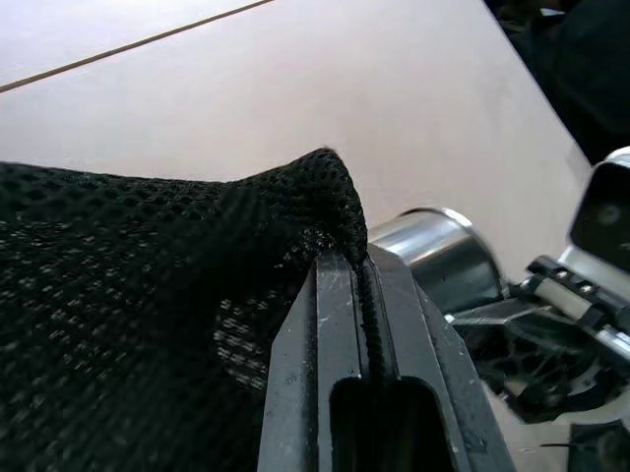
> Need depth of point [49, 212] from the camera.
[A] 86 mm
[B] 132 mm
[C] 36 mm
[D] 56 mm
[A]
> closer one? point [526, 114] / point [269, 88]
[A] point [269, 88]
[B] point [526, 114]
[A]
> is point [454, 216] closer than 310 mm to the camera
[A] No
[B] Yes
[B]
> Could you estimate how far point [546, 398] is from the camera?
[A] 134 mm
[B] 294 mm
[A]
> Depth check: is point [211, 439] in front of point [145, 133] from the camera's point of view?
[A] No
[B] Yes
[B]
> Work out how far point [454, 216] is from point [211, 439].
[A] 186 mm
[B] 60 mm
[C] 34 mm
[D] 106 mm
[D]
